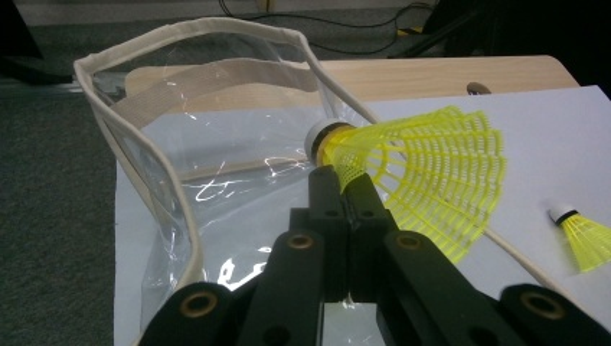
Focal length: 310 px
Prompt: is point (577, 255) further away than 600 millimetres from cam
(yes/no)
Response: No

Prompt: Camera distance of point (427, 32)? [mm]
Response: 1575

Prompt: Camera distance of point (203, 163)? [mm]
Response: 350

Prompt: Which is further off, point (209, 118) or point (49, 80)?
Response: point (49, 80)

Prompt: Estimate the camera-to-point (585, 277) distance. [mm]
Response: 382

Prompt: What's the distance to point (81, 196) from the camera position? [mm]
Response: 974

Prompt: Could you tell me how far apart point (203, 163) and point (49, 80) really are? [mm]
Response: 1151

